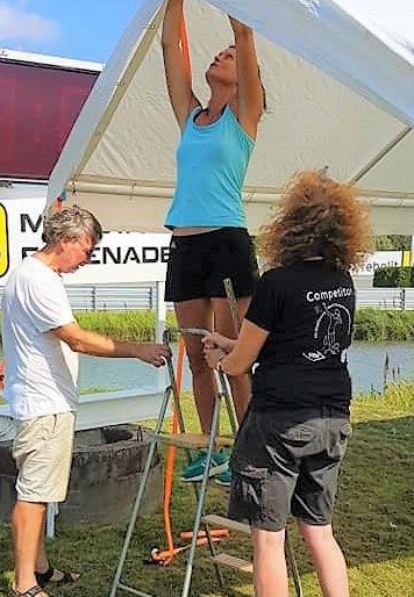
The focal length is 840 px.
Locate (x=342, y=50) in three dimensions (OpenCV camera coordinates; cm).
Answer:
(39, -71, 244)

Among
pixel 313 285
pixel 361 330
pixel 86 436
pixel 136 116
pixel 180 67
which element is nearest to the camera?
pixel 313 285

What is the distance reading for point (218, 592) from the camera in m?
3.79

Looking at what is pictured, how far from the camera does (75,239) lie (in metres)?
3.65

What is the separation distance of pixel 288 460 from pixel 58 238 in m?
1.45

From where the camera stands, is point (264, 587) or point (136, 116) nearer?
point (264, 587)

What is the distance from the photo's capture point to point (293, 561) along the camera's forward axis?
358cm

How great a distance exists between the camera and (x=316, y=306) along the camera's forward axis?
2.86m

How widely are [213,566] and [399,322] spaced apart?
53.9 feet

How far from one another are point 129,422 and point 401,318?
15.4 meters

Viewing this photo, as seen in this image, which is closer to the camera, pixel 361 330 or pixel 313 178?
pixel 313 178

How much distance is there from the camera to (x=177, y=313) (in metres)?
3.76

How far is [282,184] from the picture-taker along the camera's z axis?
18.6 feet

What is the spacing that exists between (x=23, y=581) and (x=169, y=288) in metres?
1.44

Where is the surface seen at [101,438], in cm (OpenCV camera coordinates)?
(-72, 96, 571)

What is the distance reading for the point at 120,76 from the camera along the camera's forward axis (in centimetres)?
383

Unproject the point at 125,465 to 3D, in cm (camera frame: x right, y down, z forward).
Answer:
(-49, 99, 494)

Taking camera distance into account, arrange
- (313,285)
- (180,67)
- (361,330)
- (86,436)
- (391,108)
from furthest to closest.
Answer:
(361,330), (86,436), (180,67), (313,285), (391,108)

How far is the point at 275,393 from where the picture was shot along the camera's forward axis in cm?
288

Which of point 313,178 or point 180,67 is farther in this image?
point 180,67

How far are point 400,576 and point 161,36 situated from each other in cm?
275

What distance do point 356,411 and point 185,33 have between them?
547cm

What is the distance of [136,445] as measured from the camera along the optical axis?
200 inches
